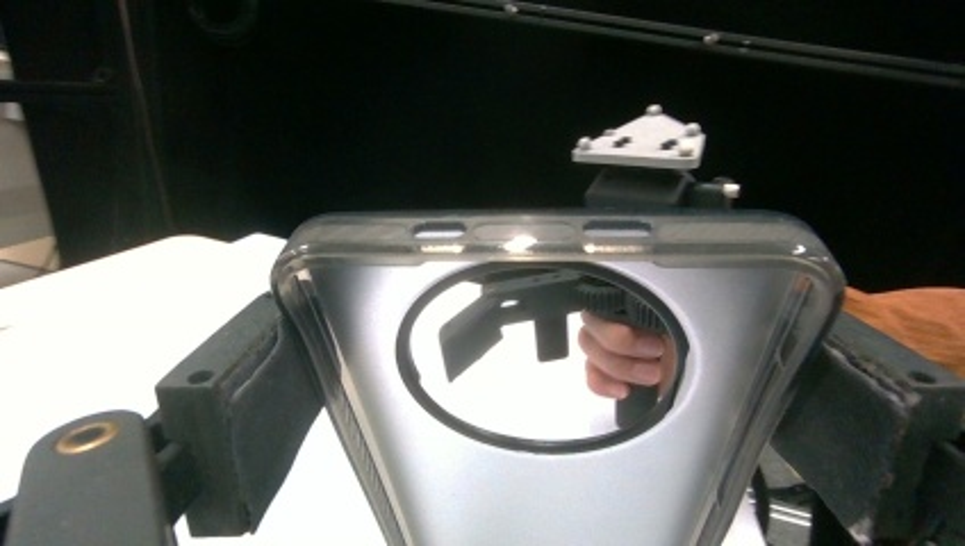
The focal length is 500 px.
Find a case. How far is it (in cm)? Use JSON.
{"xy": [504, 460], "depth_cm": 8.9}
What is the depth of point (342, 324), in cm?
7.6
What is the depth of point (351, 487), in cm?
25.8
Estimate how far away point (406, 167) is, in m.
1.278
